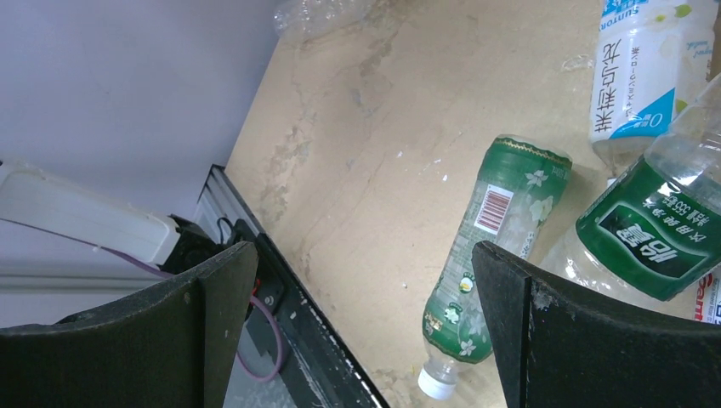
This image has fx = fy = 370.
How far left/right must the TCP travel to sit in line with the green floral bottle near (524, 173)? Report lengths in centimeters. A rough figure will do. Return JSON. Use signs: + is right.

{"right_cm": 11}

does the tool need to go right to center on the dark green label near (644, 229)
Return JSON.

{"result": true}

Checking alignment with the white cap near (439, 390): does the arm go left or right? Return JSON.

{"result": "right"}

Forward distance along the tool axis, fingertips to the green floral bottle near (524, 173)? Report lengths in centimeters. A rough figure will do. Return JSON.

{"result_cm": 10}

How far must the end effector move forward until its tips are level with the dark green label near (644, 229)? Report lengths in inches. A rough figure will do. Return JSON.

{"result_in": 1}

